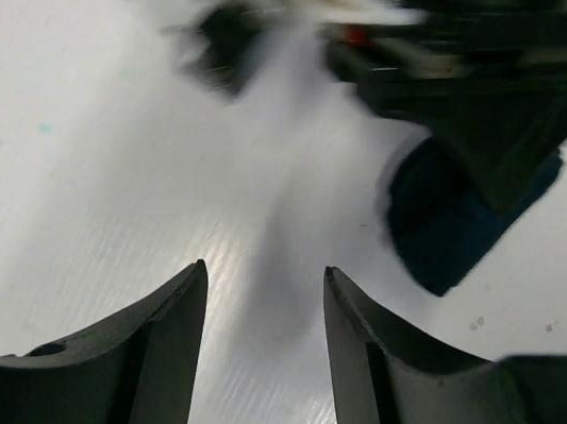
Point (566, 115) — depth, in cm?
It's roughly 16.4 cm from the lens.
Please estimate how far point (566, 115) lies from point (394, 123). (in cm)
Looks like 9.1 cm.
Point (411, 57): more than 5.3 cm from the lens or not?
yes
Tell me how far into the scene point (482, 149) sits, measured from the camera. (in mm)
Maybe 169 mm.
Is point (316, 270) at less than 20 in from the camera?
yes
